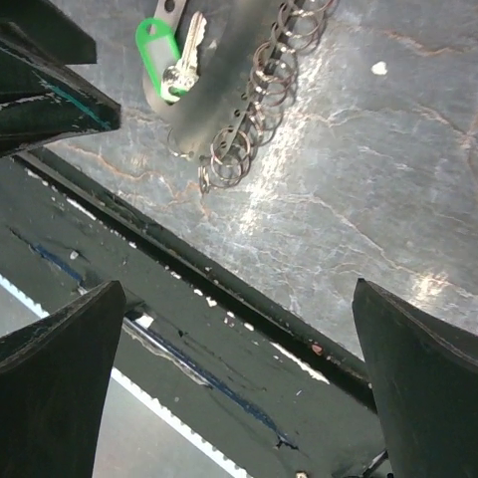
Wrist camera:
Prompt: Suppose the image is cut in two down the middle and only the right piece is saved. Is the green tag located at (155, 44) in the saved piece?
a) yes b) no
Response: b) no

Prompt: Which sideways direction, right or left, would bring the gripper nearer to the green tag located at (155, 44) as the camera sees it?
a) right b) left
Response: b) left

